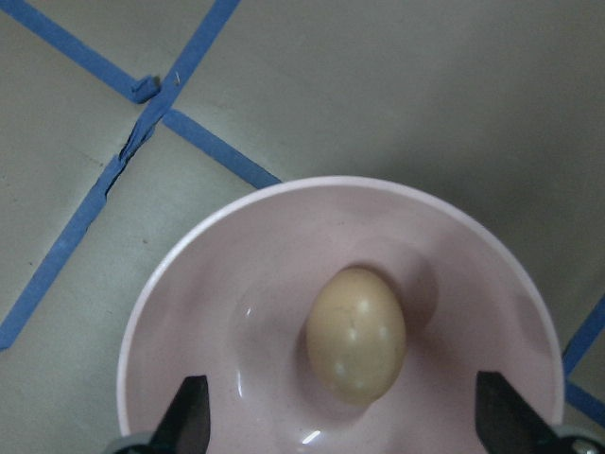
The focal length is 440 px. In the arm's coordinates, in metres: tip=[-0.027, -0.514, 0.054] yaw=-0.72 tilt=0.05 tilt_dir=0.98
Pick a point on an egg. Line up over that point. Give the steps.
Egg: pixel (355, 333)
Spot straight below the gripper: (336, 367)
Offset right in the picture ≈ 0.009 m
Offset up in the picture ≈ 0.014 m
Picture right, in the arm's axes = (cos(yaw), sin(yaw)) = (cos(-0.72), sin(-0.72)) = (0.752, -0.659)
Picture up, in the arm's axes = (-sin(yaw), cos(yaw)) = (0.659, 0.752)
Move = offset right · picture right + offset up · picture up = 0.009 · (0.752, -0.659) + 0.014 · (0.659, 0.752) = (0.016, 0.005) m
Goal = tip + move = (-0.027, -0.514) + (0.016, 0.005) = (-0.011, -0.509) m
Distance to move = √(0.016² + 0.005²) = 0.017 m
Lined up already (within 0.02 m)? 0.017 < 0.02, so yes
